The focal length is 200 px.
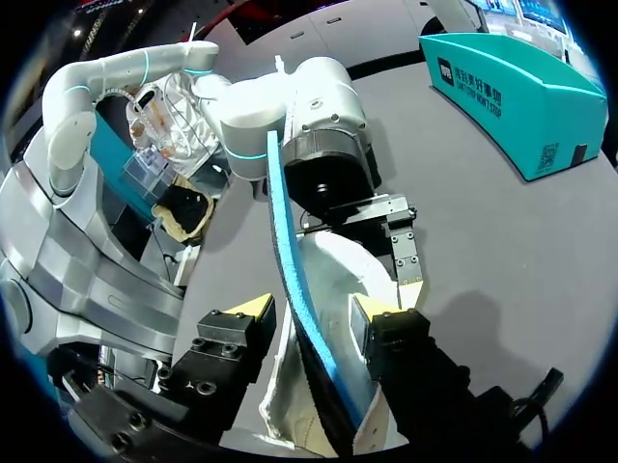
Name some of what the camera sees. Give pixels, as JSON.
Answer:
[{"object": "blue insole", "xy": [288, 253]}, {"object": "teal shoebox", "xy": [512, 96]}, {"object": "pale shoe", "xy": [333, 289]}]

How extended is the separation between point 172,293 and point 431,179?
854 mm

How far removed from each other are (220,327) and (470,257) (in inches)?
8.70

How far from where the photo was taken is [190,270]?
31.93 inches

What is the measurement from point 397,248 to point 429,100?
390 millimetres

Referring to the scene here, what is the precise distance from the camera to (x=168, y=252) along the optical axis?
3.073 feet

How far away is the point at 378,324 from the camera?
0.256 feet

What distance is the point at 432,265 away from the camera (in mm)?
183

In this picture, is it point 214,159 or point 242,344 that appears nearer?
point 242,344

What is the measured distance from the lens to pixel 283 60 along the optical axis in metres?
1.781

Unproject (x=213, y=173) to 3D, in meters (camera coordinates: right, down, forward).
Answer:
(-0.598, -0.295, 1.105)

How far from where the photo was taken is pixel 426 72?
434 millimetres

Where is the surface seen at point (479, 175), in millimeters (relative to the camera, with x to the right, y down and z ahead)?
(221, -63, 202)

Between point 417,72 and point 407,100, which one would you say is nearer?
point 407,100

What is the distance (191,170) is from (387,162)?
1127mm

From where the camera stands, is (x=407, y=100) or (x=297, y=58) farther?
(x=297, y=58)

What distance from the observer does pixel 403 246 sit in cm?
15.8

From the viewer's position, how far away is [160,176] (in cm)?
173.8
